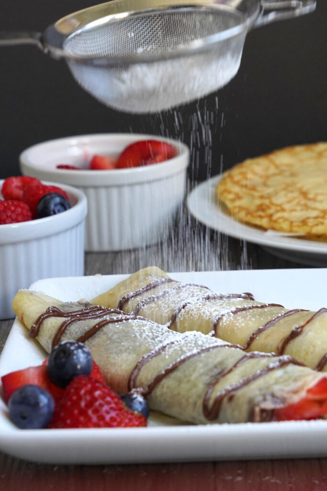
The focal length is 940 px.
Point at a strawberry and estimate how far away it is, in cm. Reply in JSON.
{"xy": [92, 407], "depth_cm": 33.6}
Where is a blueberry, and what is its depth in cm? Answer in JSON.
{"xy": [31, 407], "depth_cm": 33.3}
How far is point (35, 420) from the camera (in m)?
0.333
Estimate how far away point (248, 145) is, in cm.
78.3
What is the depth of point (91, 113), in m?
0.770
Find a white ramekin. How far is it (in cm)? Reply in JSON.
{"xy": [115, 189], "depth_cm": 56.7}
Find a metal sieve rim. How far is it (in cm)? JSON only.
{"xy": [144, 58], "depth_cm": 41.1}
